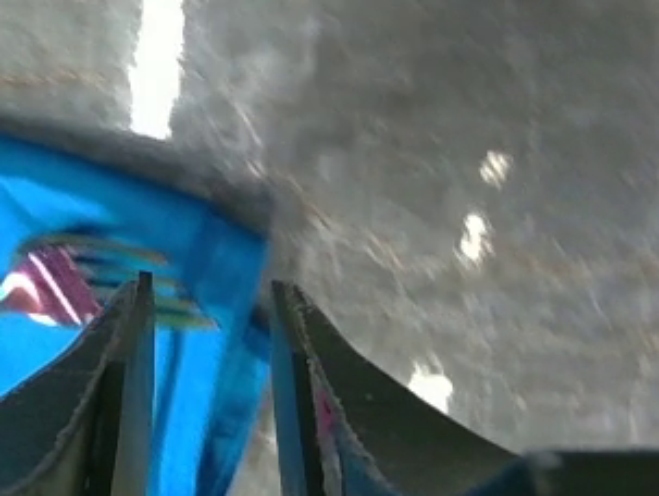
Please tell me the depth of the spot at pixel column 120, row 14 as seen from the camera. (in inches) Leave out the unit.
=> 6.3
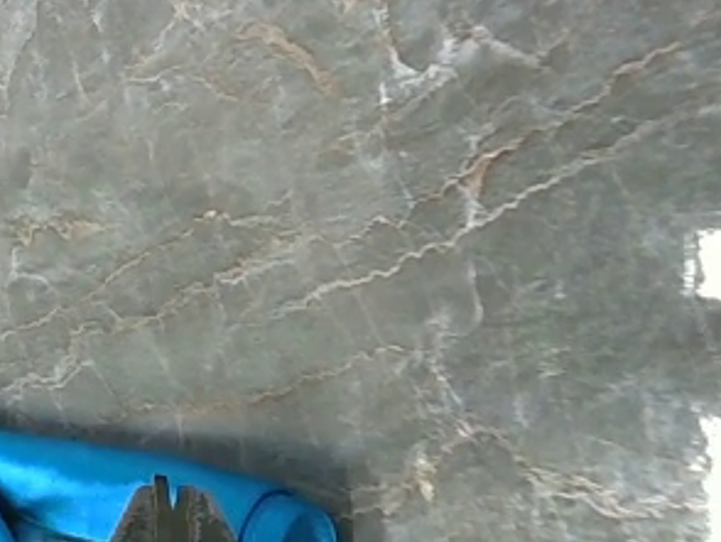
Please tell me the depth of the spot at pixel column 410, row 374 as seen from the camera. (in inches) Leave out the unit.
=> 8.4
